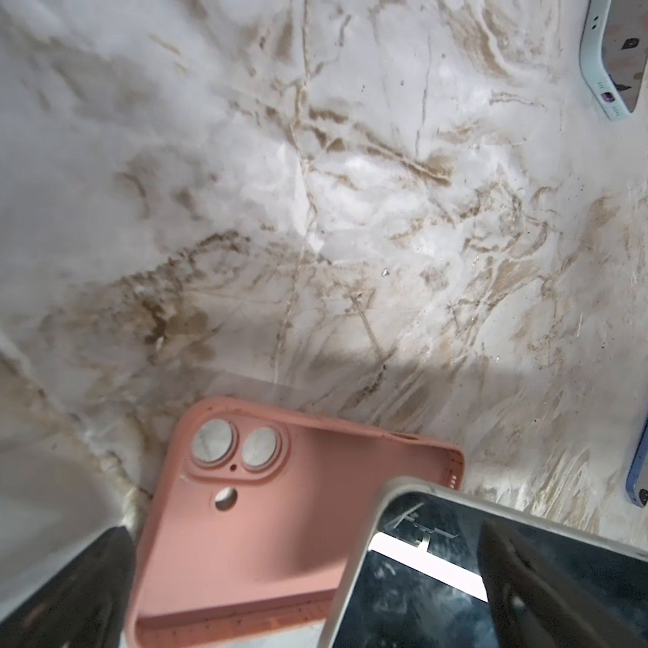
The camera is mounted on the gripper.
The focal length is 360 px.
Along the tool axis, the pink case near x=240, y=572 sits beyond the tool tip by 0.021 m.
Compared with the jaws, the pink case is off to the left.
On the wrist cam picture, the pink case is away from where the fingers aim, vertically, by 0.040 m down.
